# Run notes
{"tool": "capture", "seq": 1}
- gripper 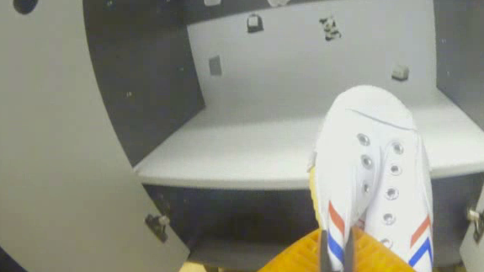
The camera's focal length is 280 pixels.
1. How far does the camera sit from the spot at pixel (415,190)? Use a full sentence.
The spot at pixel (415,190) lies at roughly 13.2 centimetres from the camera.
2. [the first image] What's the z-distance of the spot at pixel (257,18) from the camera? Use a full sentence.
The depth of the spot at pixel (257,18) is 46.2 centimetres.
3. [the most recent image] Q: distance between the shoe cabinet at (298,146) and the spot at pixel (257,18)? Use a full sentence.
Between the shoe cabinet at (298,146) and the spot at pixel (257,18), the distance is 29.1 centimetres.
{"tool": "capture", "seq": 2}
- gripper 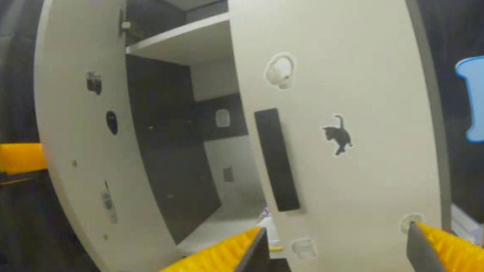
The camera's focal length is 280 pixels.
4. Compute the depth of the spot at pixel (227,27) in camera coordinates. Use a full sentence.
The spot at pixel (227,27) has a depth from the camera of 44.3 centimetres.
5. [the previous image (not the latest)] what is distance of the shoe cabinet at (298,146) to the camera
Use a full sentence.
The image puts the shoe cabinet at (298,146) at a depth of 34.4 centimetres.
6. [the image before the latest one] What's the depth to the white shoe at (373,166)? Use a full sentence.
The range from the camera to the white shoe at (373,166) is 13.9 centimetres.
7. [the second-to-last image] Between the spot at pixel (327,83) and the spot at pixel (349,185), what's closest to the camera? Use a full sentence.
From the camera's viewpoint, the closer of the spot at pixel (327,83) and the spot at pixel (349,185) is the spot at pixel (349,185).
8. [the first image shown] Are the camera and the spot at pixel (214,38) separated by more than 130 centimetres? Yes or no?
No.
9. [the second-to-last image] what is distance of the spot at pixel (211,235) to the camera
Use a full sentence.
In camera coordinates, the spot at pixel (211,235) has a depth of 45.9 centimetres.
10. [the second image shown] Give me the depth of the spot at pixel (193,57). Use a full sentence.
The distance between the camera and the spot at pixel (193,57) comes out to 62.6 centimetres.
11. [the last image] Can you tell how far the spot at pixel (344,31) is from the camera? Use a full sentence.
Seen from the camera, the spot at pixel (344,31) lies at a depth of 32.0 centimetres.
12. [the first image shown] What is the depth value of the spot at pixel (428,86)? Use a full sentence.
Measured from the camera, the spot at pixel (428,86) is 40.6 centimetres away.
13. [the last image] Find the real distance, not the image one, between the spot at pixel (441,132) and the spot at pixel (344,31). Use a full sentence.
Measured in 3D, the distance from the spot at pixel (441,132) to the spot at pixel (344,31) is 21.3 centimetres.
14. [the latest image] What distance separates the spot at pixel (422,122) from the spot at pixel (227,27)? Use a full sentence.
The real-world distance between the spot at pixel (422,122) and the spot at pixel (227,27) is approximately 36.6 centimetres.
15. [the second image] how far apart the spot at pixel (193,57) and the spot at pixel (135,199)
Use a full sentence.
The spot at pixel (193,57) and the spot at pixel (135,199) are 38.4 centimetres apart.
